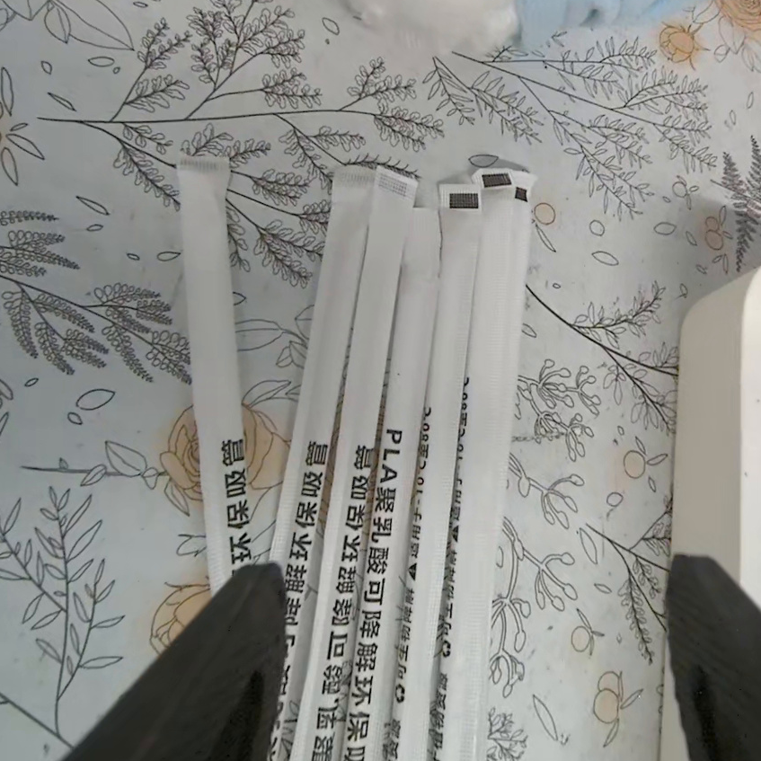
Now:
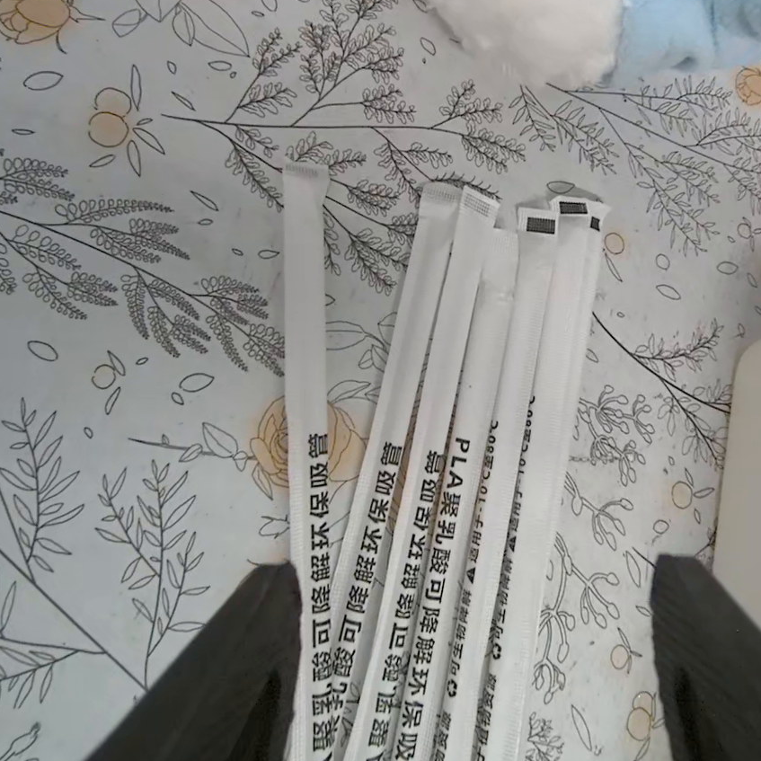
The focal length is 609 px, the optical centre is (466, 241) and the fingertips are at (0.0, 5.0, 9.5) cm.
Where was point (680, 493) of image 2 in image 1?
[632, 463]
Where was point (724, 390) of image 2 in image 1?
[670, 353]
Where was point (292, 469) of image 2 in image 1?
[205, 480]
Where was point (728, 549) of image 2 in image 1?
[684, 514]
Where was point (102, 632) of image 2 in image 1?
[3, 679]
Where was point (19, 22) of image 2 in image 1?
out of view
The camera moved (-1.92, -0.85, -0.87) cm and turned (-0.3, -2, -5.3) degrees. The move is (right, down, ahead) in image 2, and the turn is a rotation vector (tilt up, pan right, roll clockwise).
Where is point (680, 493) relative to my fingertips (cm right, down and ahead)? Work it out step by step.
Match in image 1: (632, 463)
Lens distortion: small
With the camera's turn undone = (632, 463) rotated by (0.3, 2, 5.3) degrees = (633, 477)
Parallax in x = 633 - 680 = -47 px
Pixels from centre = 633 - 466 = 167 px
Depth = (focal length · move right - pixels from centre · move ahead) / parallax = (609 · (-1.92) - 167 · (-0.87)) / (-47) = (-1169.28 - (-145.29)) / (-47) = -1023.99 / (-47) = 21.8 cm
Right of the camera ≈ 7.6 cm
Down from the camera ≈ 8.4 cm
Offset = (right, down, depth) - fingertips = (7.6, 8.4, 21.8) - (0.0, 5.0, 9.5) = (7.6, 3.4, 12.3) cm
Between the fingers? no
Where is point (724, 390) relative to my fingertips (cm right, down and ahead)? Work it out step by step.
Match in image 1: (670, 353)
Lens distortion: small
With the camera's turn undone = (670, 353) rotated by (0.3, 2, 5.3) degrees = (682, 371)
Parallax in x = 682 - 724 = -42 px
Pixels from centre = 682 - 466 = 216 px
Depth = (focal length · move right - pixels from centre · move ahead) / parallax = (609 · (-1.92) - 216 · (-0.87)) / (-42) = (-1169.28 - (-187.92)) / (-42) = -981.36 / (-42) = 23.4 cm
Right of the camera ≈ 9.9 cm
Down from the camera ≈ 5.4 cm
Offset = (right, down, depth) - fingertips = (9.9, 5.4, 23.4) - (0.0, 5.0, 9.5) = (9.9, 0.4, 13.9) cm
Between the fingers? no
